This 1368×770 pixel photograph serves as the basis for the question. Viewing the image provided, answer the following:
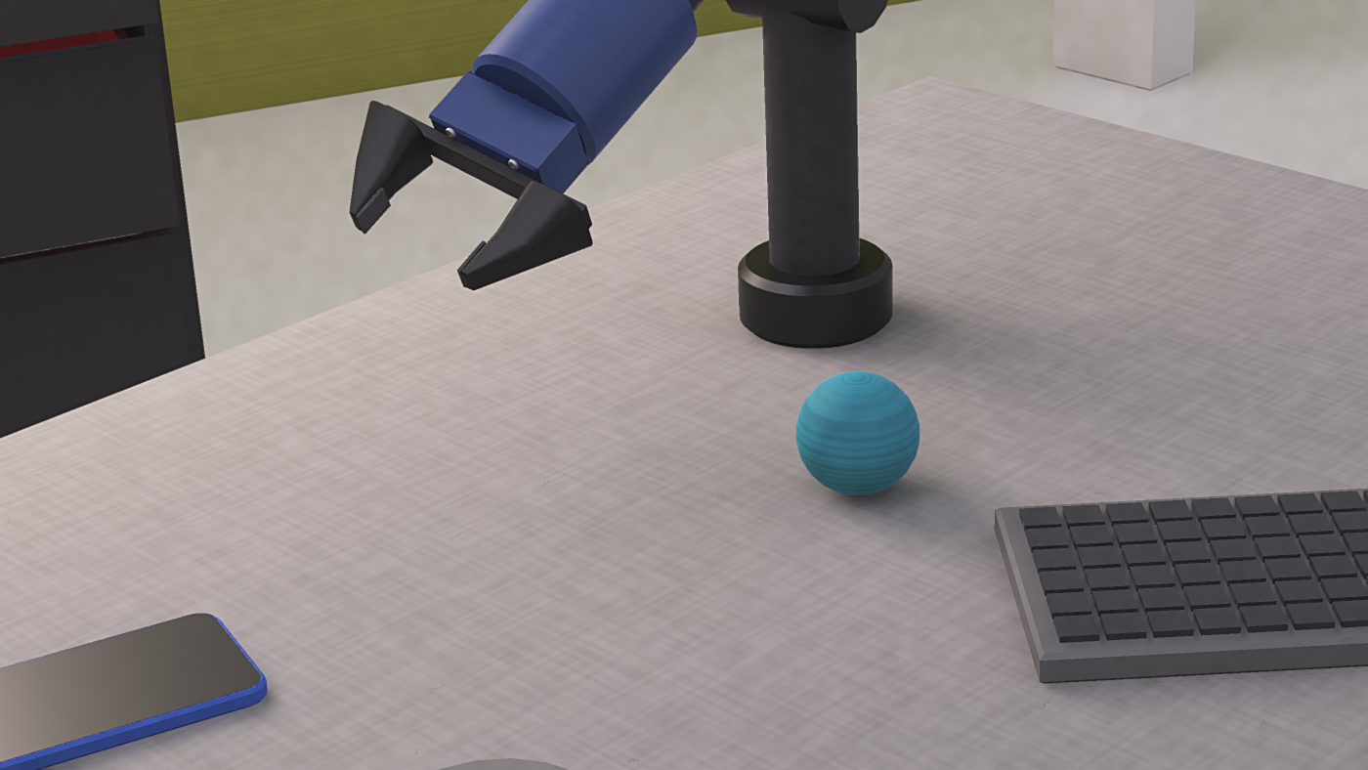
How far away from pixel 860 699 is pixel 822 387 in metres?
0.191

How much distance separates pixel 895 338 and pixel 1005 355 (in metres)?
0.060

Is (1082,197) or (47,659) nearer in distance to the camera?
(47,659)

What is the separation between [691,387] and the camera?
135.3cm

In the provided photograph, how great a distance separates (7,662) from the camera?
1.135m

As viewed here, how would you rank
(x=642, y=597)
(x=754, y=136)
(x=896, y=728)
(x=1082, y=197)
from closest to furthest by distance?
(x=896, y=728), (x=642, y=597), (x=1082, y=197), (x=754, y=136)

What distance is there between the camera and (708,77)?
3.974 metres

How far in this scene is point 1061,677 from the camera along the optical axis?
108.2cm

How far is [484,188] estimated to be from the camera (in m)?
3.597

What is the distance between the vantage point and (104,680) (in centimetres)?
110.2

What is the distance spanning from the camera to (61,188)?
6.654 feet

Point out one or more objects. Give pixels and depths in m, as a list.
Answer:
- ball (857,433): 1.206 m

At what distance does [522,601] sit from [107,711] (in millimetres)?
185

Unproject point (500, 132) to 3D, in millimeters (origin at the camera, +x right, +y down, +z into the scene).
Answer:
(-76, -104, 1117)

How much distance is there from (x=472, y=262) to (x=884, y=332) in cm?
36.7

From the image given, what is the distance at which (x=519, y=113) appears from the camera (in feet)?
3.676

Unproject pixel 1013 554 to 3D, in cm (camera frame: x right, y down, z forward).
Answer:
(14.1, 7.2, 115.4)
